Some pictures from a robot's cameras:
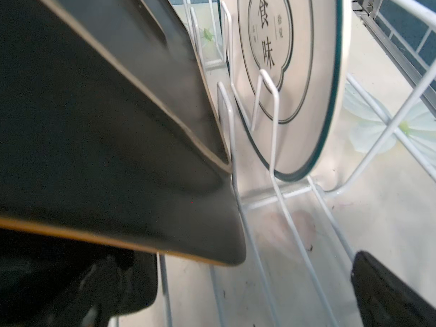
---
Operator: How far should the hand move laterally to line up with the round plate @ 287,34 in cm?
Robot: 3.3 centimeters right
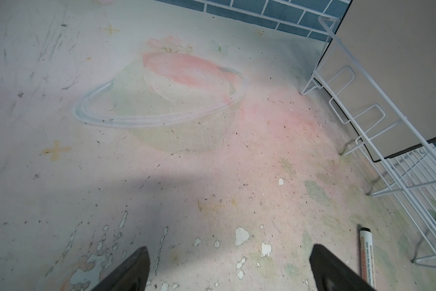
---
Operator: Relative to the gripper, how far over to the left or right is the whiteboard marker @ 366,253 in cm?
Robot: 20.2 centimeters right
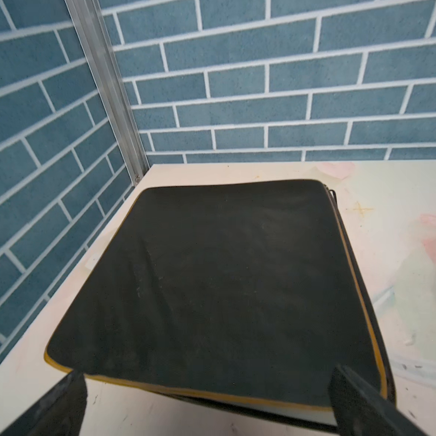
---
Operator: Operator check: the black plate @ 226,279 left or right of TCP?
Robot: right
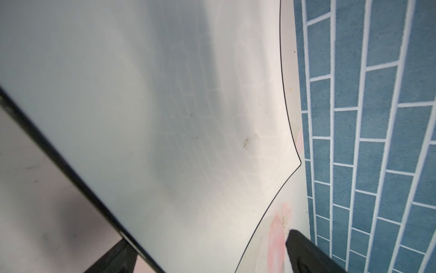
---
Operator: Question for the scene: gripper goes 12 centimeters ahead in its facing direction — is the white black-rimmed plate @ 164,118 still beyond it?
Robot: no
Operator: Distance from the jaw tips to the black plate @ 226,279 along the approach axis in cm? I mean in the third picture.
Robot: 10.0 centimeters
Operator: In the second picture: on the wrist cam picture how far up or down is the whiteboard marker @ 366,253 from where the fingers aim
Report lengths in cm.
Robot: 13.7 centimeters down
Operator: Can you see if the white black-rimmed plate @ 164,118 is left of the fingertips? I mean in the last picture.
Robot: yes
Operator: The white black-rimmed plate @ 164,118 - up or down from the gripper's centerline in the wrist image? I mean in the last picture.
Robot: up
